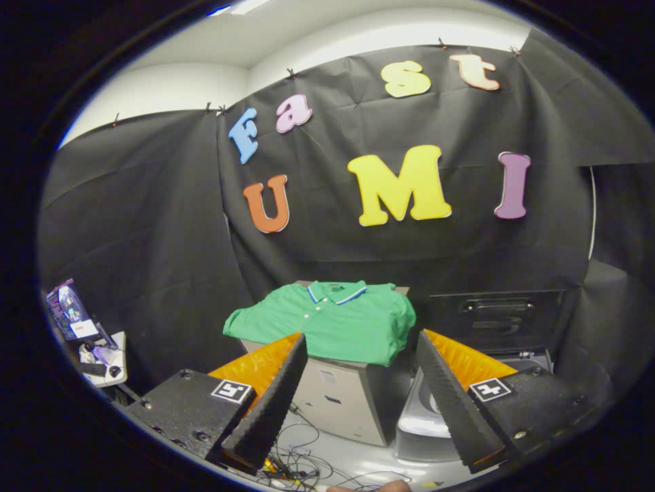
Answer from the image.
Can you tell how far the surface at (310, 324) is from the camera? Tell me briefly.

Roughly 42 centimetres.

Quick check: how far is the surface at (385, 294) from the surface at (248, 262)? Tell me briefly.

Best guess: 94 centimetres.

i need the depth for the surface at (248, 262)
Tell me briefly.

Roughly 123 centimetres.

Depth to the surface at (300, 232), please. Tell me briefly.

102 centimetres.

Tell me which of the surface at (464, 156) and the surface at (370, 232) sits nearer to the lens. Answer in a sentence.

The surface at (464, 156) is nearer.

Which of the two, the surface at (385, 294) or the surface at (475, 190), is further from the camera? Answer in a sentence.

It's the surface at (475, 190).

The surface at (464, 156) from the surface at (300, 232), distance? Tell me briefly.

About 78 centimetres.

How far apart are the surface at (310, 324) and the surface at (370, 232) in real space, point to point? Answer in a sentence.

I'd say 55 centimetres.

